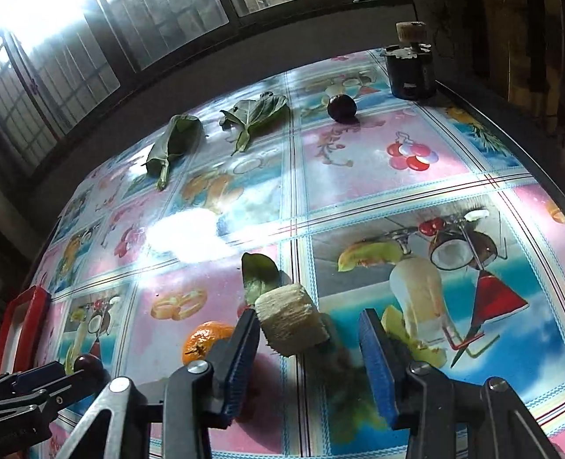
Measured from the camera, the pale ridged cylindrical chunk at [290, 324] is 11 centimetres away.
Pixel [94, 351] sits 18 centimetres from the camera.
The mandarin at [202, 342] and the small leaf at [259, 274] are 6 centimetres apart.
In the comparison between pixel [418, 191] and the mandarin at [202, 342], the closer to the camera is the mandarin at [202, 342].
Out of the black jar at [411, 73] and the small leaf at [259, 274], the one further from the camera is the black jar.
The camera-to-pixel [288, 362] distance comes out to 12 centimetres.
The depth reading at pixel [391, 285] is 13 centimetres.
